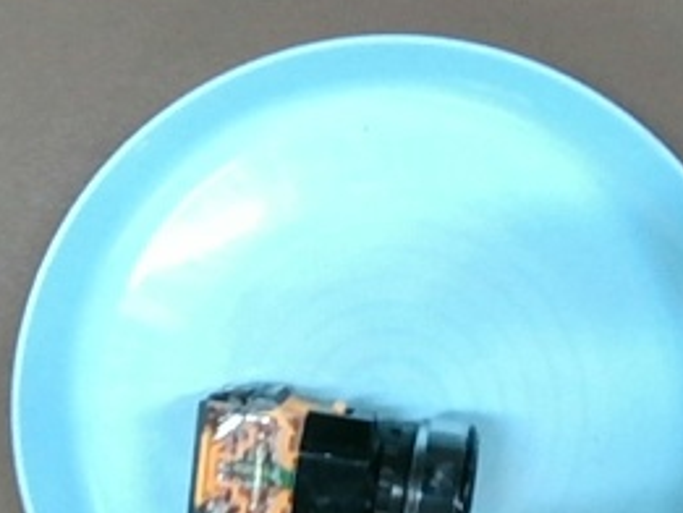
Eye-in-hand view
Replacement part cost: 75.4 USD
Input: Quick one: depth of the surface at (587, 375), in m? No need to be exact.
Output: The depth is 0.25 meters.
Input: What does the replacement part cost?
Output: 75.4 USD
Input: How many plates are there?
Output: There is one plate.
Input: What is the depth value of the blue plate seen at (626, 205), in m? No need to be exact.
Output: The depth is 0.25 meters.
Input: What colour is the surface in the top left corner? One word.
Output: Brown
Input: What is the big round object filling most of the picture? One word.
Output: Plate
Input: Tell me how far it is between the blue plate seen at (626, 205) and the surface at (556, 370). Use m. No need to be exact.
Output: I'd say 0.04 meters.
